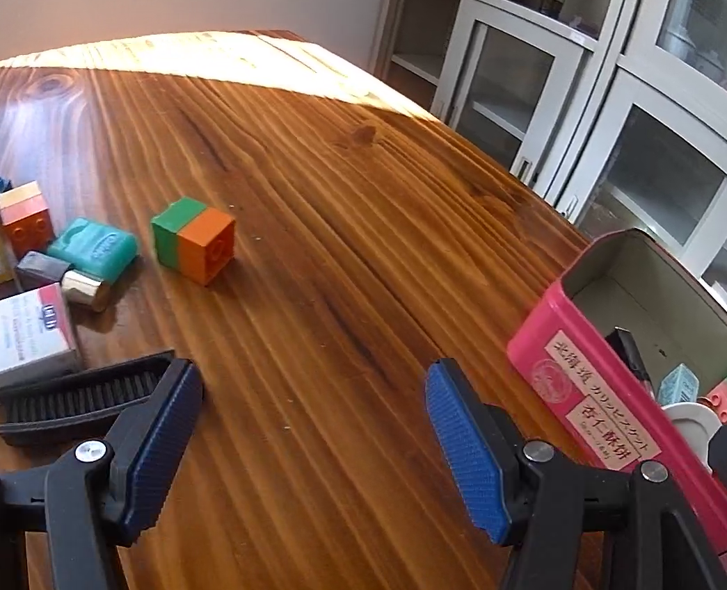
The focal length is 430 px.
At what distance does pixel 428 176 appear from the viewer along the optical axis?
0.384 metres

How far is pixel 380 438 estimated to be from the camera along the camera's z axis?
0.199 meters

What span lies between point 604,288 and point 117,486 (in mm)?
368

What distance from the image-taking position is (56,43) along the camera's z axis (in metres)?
0.773

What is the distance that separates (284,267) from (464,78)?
117.1cm

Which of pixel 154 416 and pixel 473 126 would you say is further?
pixel 473 126

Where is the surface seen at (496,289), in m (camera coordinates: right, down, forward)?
(0.095, -0.003, 0.297)

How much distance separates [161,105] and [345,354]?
337 mm

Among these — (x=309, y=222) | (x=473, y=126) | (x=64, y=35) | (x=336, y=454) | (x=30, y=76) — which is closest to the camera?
(x=336, y=454)

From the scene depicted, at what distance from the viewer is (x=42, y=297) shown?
16.7 cm

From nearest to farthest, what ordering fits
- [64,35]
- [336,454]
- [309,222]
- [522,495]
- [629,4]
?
[522,495], [336,454], [309,222], [629,4], [64,35]

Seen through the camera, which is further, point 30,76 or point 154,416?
point 30,76

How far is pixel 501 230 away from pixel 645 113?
77.6cm

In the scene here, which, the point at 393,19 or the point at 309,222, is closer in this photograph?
the point at 309,222

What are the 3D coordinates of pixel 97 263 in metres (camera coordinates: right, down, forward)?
(-0.146, -0.015, 0.202)

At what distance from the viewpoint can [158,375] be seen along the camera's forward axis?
179mm

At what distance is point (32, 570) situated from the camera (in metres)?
0.106

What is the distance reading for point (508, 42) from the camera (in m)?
1.006

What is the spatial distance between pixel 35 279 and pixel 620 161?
3.736 feet

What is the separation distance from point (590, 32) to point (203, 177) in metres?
1.072

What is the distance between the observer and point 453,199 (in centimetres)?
36.7

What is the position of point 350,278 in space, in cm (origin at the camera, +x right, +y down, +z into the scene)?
(-0.8, -1.0, 26.9)

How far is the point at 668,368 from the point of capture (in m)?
0.281
